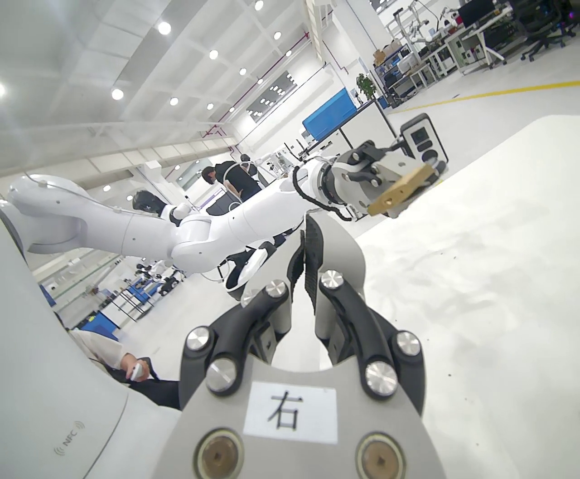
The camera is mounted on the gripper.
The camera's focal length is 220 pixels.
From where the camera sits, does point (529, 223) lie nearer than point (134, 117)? Yes.
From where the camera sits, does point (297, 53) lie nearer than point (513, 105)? No.
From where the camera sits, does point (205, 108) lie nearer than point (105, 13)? No.
